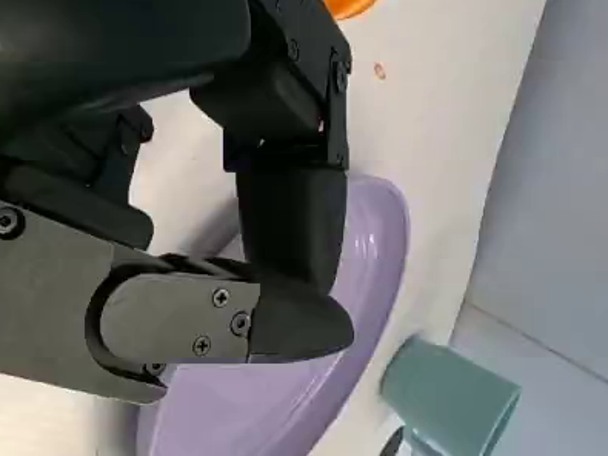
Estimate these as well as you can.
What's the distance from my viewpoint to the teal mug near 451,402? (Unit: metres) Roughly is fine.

0.50 metres.

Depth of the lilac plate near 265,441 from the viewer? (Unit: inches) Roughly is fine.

14 inches.

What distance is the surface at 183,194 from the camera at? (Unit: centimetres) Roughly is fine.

23 centimetres.

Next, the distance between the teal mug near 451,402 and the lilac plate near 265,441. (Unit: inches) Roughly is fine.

8 inches.

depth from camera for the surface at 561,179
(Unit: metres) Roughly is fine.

0.53 metres.

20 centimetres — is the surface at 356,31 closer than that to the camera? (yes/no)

No.

